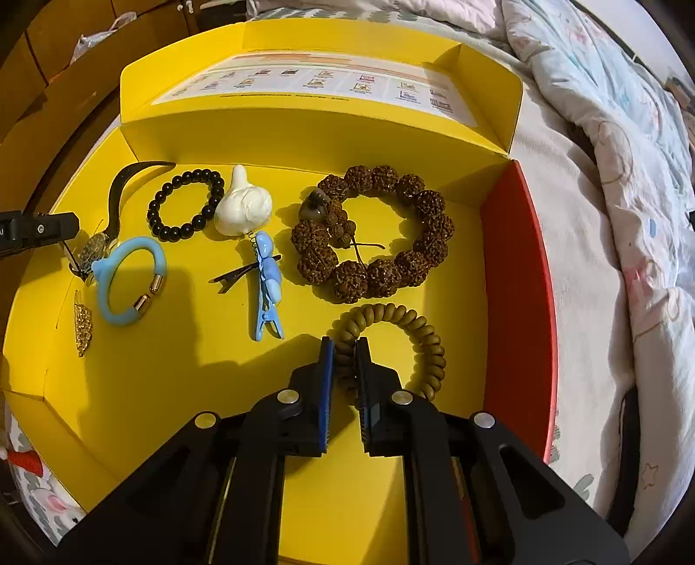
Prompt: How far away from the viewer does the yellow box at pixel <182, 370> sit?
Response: roughly 12.2 cm

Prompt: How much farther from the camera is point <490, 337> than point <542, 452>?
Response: roughly 7.0 cm

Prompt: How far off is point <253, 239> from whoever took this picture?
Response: roughly 15.7 cm

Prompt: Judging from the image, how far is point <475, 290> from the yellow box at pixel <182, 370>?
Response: roughly 17.6 cm

